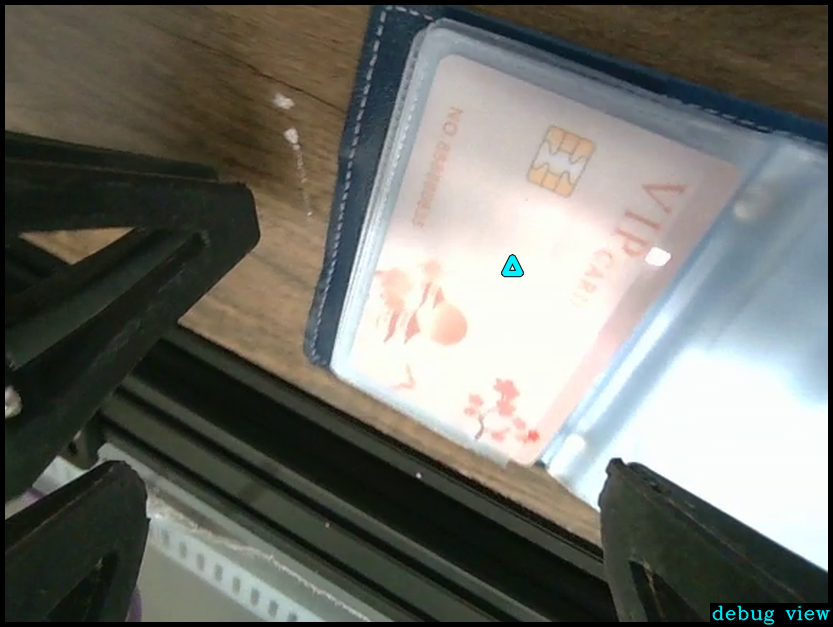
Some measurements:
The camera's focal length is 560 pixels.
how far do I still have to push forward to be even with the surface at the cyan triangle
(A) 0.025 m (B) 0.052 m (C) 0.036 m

(C)

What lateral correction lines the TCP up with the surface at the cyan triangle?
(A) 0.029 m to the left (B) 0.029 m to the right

(B)

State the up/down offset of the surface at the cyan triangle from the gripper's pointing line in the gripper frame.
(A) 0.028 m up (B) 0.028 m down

(A)

